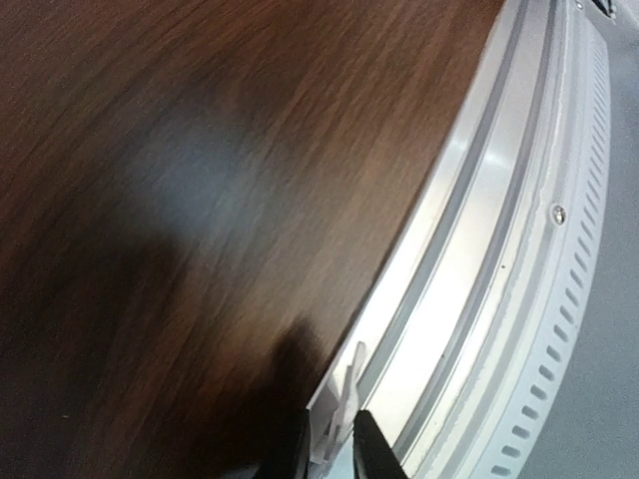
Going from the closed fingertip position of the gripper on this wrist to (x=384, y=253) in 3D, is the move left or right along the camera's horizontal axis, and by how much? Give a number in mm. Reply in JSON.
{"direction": "right", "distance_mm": 20}

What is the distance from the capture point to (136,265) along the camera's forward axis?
0.310ft

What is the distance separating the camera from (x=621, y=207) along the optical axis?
184 millimetres

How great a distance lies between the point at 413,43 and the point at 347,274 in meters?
0.12

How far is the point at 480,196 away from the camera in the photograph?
0.14m

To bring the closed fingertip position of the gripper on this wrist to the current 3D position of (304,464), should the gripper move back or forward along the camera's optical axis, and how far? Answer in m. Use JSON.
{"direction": "back", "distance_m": 0.018}

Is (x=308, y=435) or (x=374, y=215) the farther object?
(x=374, y=215)

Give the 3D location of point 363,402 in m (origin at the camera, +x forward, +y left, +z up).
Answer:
(0.113, -0.013, -0.055)

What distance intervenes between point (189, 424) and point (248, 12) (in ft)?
0.52

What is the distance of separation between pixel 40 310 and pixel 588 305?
0.26 meters

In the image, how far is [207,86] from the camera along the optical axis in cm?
10.6

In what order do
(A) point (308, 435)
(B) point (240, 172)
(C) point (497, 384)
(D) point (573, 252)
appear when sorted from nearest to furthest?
(A) point (308, 435), (B) point (240, 172), (C) point (497, 384), (D) point (573, 252)

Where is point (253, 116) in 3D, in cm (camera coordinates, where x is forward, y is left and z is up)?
(11.0, 2.6, 4.7)

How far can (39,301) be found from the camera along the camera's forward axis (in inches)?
3.23

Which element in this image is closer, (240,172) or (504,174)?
(240,172)

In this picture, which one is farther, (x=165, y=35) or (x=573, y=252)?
(x=573, y=252)

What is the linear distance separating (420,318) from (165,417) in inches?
3.86

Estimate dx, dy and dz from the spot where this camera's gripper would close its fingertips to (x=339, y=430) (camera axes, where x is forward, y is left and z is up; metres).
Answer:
(0.014, -0.003, -0.011)

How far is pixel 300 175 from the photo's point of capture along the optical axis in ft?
0.37

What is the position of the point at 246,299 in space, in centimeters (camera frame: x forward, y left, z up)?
(10.5, 2.6, -1.6)

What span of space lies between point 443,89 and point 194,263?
131 millimetres

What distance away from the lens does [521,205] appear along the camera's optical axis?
0.480ft

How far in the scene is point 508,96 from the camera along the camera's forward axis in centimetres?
15.5

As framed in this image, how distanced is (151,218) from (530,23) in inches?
10.73

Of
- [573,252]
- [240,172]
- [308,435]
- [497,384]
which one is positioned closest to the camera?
[308,435]

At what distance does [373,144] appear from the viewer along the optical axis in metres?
0.12

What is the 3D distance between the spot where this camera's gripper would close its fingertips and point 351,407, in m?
0.02
